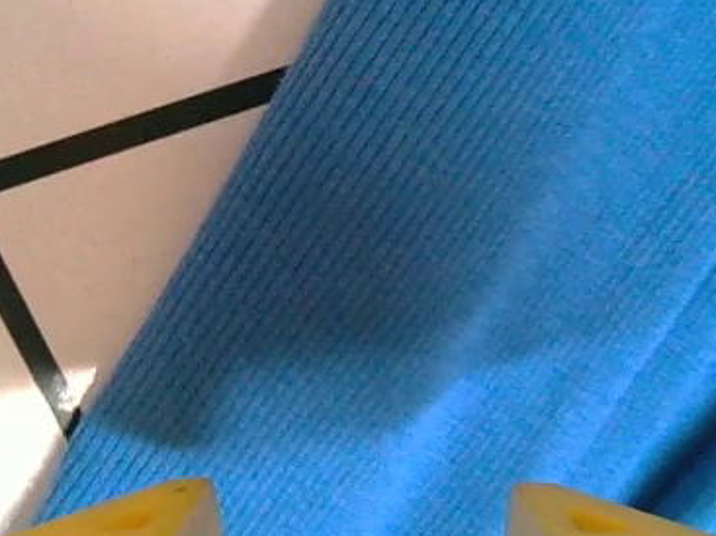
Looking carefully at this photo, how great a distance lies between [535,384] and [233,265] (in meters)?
0.05

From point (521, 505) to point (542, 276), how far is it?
3.8 cm

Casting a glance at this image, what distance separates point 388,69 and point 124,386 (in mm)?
58

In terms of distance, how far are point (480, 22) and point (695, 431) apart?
8.1cm

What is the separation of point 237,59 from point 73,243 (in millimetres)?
33

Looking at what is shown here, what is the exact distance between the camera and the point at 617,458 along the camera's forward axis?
0.429 feet

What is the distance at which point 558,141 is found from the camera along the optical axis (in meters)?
0.11

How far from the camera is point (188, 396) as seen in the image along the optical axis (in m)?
0.11

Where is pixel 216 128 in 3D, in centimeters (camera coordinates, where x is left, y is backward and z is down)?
(1.8, -10.0, -1.8)

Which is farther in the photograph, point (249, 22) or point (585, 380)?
point (585, 380)

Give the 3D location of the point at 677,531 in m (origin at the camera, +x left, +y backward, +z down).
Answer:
(-0.032, -0.078, 0.026)

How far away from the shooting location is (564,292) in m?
0.12

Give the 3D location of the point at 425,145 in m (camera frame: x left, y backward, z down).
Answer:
(-0.009, -0.104, -0.017)

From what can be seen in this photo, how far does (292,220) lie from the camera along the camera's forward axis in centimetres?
10.5

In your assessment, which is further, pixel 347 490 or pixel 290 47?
pixel 347 490

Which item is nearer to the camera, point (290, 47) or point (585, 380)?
point (290, 47)

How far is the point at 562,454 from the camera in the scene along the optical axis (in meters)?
0.13

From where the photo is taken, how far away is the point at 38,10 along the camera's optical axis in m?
0.09

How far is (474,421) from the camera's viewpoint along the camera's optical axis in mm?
123

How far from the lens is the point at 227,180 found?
0.334 feet

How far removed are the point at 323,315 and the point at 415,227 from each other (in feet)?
0.06
